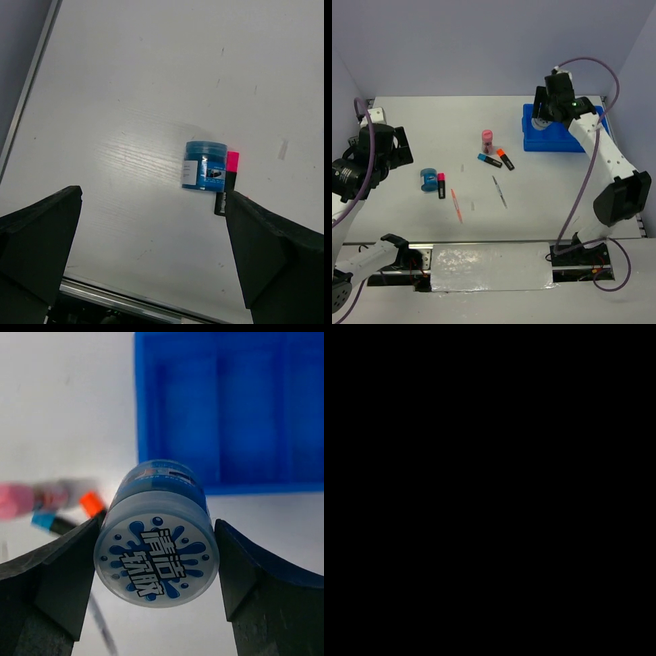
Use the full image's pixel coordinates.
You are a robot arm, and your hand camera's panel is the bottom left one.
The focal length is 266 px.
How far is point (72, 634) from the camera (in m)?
0.105
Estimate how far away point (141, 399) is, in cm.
30.2
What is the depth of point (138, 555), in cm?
12.8
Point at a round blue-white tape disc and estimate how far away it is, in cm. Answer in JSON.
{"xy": [156, 551], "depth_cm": 12.7}
